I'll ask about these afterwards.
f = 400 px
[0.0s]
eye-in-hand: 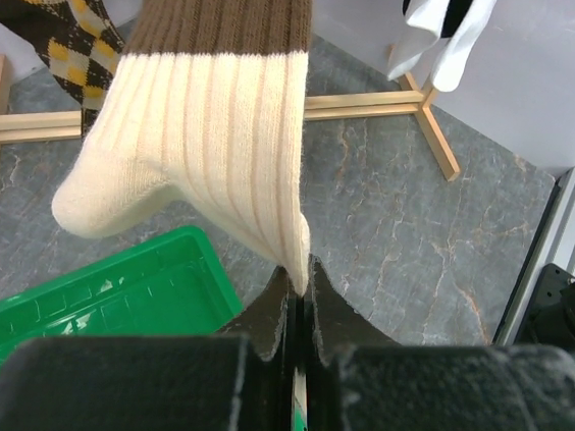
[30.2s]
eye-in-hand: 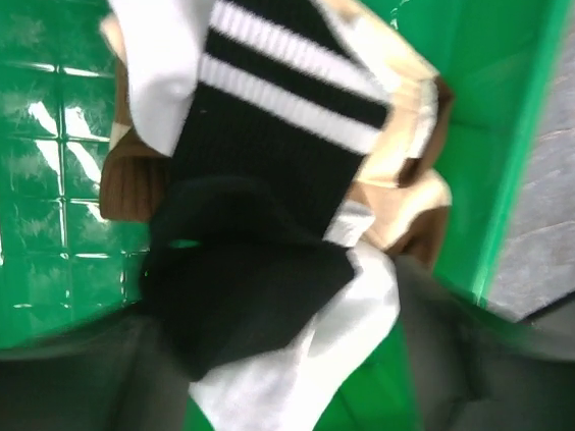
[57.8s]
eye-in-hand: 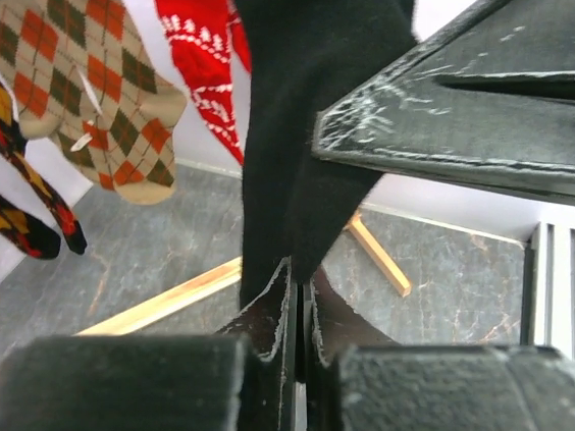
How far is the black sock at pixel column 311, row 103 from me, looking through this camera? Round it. It's about 5 inches away.
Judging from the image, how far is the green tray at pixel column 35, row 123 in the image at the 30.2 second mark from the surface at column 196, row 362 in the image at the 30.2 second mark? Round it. My estimate is 5 inches.
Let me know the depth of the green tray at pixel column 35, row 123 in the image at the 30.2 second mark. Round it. Approximately 7 inches.
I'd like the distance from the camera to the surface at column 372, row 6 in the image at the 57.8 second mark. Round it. That's 5 inches.
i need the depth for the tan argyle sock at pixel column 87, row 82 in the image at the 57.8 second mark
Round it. It's about 17 inches away.
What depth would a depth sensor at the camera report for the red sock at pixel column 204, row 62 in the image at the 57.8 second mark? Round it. Looks like 15 inches.
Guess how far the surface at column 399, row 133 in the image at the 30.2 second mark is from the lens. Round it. The surface at column 399, row 133 in the image at the 30.2 second mark sits about 8 inches away.
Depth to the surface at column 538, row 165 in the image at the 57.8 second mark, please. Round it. That's 3 inches.
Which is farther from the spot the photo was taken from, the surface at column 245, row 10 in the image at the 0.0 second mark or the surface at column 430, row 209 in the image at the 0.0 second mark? The farther one is the surface at column 430, row 209 in the image at the 0.0 second mark.
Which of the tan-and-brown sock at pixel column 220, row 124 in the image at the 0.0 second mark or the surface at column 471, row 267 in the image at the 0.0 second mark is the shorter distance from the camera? The nearer one is the tan-and-brown sock at pixel column 220, row 124 in the image at the 0.0 second mark.
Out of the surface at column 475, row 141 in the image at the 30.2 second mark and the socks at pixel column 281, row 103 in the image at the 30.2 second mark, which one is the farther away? The surface at column 475, row 141 in the image at the 30.2 second mark, by depth.
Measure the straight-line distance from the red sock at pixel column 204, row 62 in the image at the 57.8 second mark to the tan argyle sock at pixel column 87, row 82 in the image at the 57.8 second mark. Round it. roughly 5 inches
